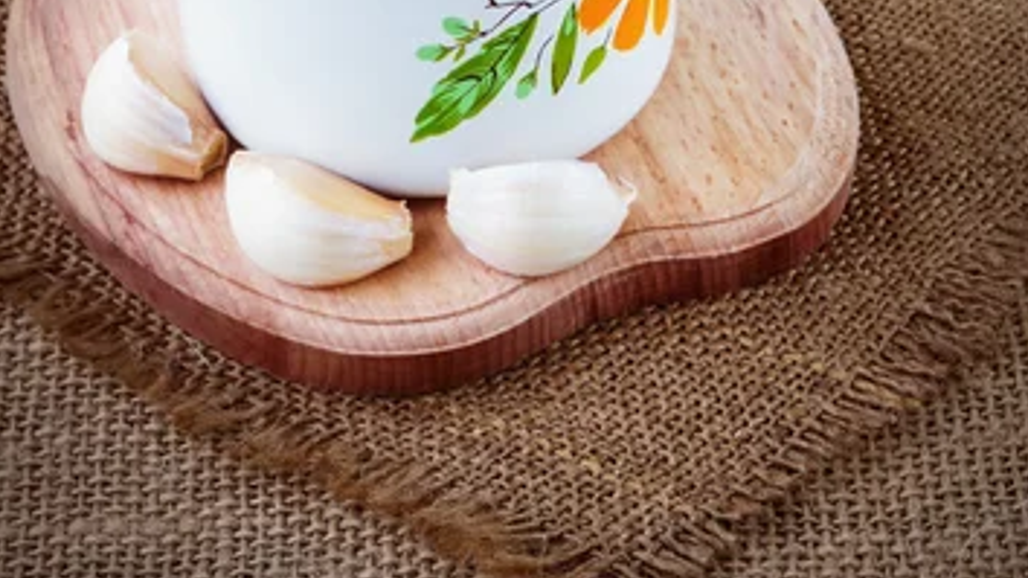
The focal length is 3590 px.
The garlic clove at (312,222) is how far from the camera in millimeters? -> About 537 millimetres.
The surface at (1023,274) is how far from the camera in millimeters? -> About 561 millimetres.
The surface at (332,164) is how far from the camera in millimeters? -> About 554 millimetres.
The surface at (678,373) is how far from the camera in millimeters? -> About 545 millimetres.
